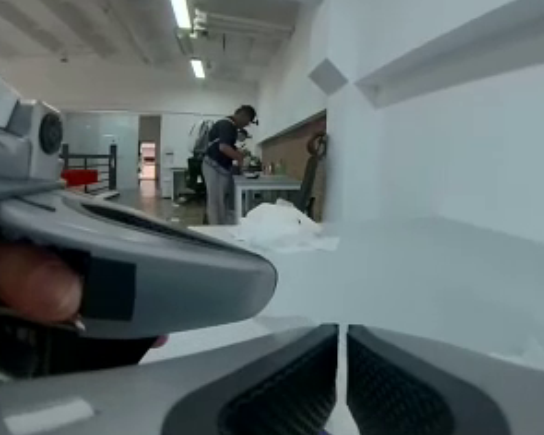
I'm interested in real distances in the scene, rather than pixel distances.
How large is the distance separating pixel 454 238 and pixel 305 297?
1.825 feet

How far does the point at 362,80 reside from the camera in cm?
148.4

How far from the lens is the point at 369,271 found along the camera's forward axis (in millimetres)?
562

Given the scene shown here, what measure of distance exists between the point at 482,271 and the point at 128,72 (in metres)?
8.022

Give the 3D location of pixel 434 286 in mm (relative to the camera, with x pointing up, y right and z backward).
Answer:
(-139, 298, -462)

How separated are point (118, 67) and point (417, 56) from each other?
24.847ft

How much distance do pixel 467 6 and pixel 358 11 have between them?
40.06 inches

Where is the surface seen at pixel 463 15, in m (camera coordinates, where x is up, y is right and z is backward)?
(0.699, 0.613, -0.651)

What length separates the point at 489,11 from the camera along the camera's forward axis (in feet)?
1.796

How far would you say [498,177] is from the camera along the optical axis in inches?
29.42

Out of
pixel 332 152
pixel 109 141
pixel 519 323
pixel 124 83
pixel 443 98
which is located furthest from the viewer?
pixel 109 141

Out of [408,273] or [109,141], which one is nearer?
[408,273]

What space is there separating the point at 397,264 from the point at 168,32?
645.6 centimetres

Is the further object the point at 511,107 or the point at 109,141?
the point at 109,141

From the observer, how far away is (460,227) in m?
0.853

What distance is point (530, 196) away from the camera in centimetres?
62.8

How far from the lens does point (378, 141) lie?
5.223ft

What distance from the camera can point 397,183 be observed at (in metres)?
1.417

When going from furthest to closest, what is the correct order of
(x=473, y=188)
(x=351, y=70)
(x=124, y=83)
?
(x=124, y=83) > (x=351, y=70) > (x=473, y=188)

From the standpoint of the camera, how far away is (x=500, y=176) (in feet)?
2.422

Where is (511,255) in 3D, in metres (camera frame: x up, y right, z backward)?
(-0.115, 0.602, -0.543)

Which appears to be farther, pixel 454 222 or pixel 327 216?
pixel 327 216

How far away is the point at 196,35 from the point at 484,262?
474.0cm
